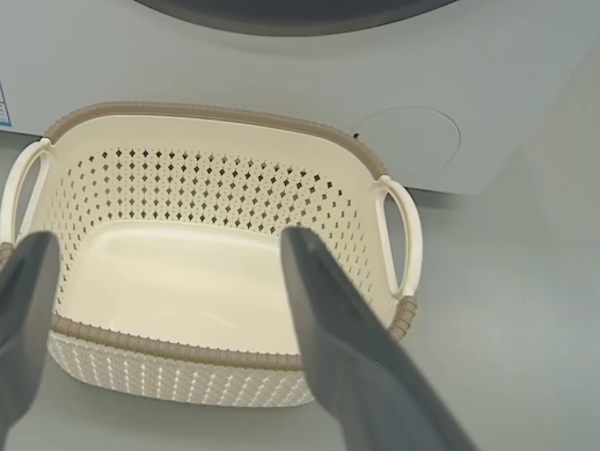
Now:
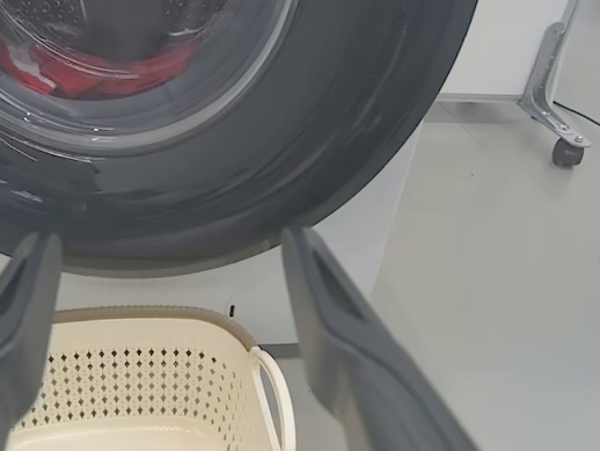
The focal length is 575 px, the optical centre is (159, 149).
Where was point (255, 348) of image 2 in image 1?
[385, 177]
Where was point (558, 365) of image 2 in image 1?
out of view
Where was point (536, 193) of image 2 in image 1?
out of view
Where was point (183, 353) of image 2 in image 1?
[297, 172]
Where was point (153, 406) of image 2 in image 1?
[253, 218]
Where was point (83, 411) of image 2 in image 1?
[182, 209]
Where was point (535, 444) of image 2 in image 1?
out of view
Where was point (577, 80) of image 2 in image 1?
out of view
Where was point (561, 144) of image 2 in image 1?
out of view
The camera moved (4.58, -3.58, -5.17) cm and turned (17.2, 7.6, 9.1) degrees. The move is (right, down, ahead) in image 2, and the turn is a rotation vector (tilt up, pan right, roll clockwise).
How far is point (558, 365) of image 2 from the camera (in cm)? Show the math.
Same point in image 1: out of view, so can't triangulate
Depth by eye ~ 64.5 cm
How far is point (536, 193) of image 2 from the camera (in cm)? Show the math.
Same point in image 1: out of view, so can't triangulate
Depth by eye ~ 95.2 cm
